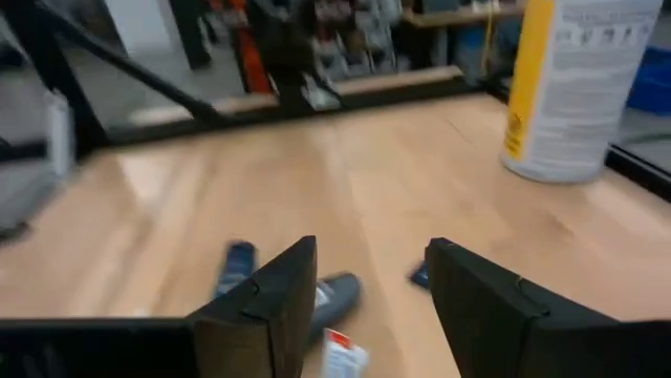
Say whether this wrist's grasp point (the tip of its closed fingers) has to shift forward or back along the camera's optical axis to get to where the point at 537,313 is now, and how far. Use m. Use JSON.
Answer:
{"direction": "back", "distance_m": 0.050}

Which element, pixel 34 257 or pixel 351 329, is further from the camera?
pixel 34 257

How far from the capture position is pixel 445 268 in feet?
0.29

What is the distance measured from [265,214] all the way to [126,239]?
0.543ft

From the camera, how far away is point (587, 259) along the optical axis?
0.970ft

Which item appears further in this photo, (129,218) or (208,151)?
(208,151)

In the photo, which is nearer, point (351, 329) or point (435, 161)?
point (351, 329)

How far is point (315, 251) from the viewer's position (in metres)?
0.10

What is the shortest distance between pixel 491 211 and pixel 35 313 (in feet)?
1.51

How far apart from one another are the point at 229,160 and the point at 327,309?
365 millimetres

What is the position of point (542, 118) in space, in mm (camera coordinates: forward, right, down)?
(353, 214, -77)

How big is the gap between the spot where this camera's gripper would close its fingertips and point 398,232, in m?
0.25

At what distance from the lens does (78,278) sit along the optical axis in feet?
1.14

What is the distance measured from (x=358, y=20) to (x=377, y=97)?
0.24 meters

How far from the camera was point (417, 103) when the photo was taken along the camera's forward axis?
2.213 feet

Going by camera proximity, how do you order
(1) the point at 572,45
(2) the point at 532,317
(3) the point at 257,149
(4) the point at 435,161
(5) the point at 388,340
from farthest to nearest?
(3) the point at 257,149, (4) the point at 435,161, (1) the point at 572,45, (5) the point at 388,340, (2) the point at 532,317

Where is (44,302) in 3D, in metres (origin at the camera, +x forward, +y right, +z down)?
(0.324, -0.282, 0.107)

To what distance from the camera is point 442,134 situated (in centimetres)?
54.3

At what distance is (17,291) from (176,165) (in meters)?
0.26

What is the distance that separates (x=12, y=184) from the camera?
1.820 feet

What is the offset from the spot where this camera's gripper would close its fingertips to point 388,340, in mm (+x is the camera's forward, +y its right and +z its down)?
(143, 27, 92)

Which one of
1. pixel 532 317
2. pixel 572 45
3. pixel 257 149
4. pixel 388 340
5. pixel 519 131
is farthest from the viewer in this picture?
pixel 257 149

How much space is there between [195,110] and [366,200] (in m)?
0.39

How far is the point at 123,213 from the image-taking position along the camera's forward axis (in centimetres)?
44.7

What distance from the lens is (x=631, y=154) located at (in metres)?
0.40

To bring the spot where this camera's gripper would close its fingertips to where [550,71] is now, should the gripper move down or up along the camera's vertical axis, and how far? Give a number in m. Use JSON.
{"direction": "up", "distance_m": 0.135}

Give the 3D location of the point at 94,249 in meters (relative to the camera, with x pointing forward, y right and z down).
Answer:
(0.389, -0.280, 0.066)
